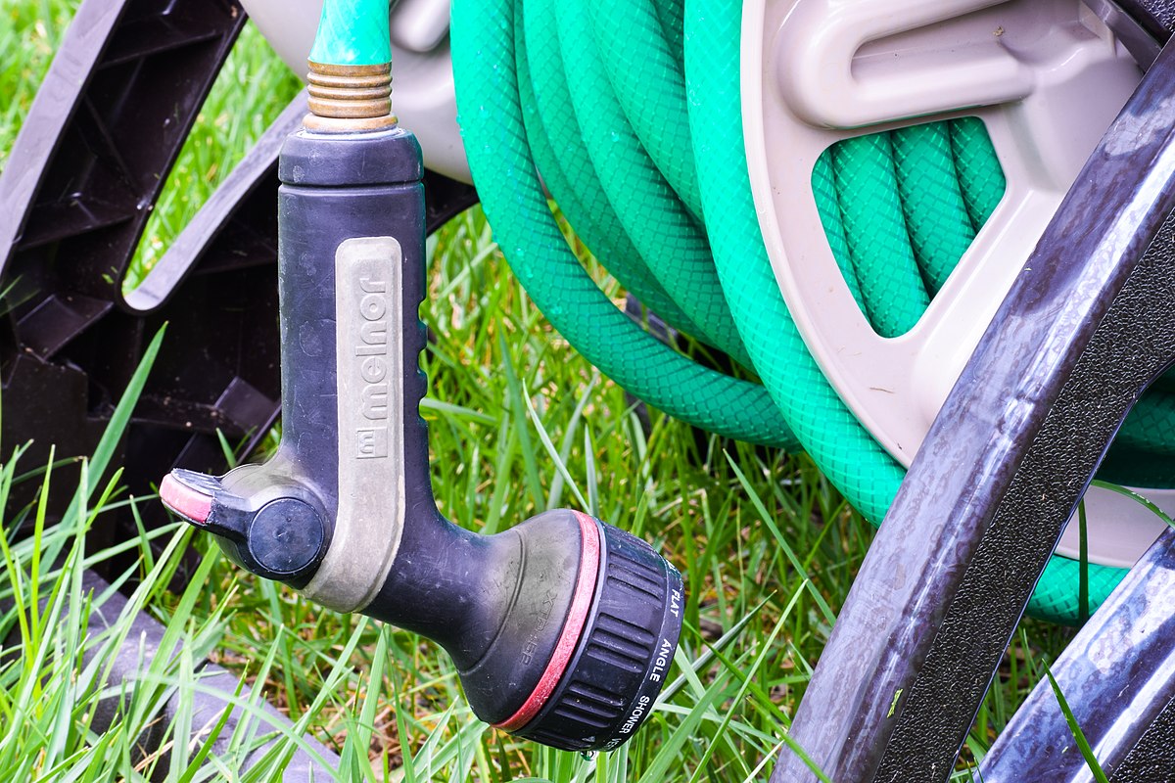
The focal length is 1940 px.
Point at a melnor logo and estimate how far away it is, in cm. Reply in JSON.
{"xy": [372, 365], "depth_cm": 55.3}
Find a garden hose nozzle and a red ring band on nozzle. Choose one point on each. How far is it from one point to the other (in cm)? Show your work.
Garden hose nozzle: pixel (371, 484), depth ≈ 56.4 cm
Red ring band on nozzle: pixel (569, 625), depth ≈ 57.4 cm
Gap across the image ≈ 7.1 cm
Depth gap = 57.4 - 56.4 = 1.0 cm
Distance = √(gap across the image² + depth gap²) = √(7.1² + 1.0²) = 7.2 cm
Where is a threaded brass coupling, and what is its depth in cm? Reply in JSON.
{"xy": [349, 98], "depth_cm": 54.3}
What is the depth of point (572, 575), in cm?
57.8
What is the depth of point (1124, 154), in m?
0.495
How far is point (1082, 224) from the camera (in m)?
0.493
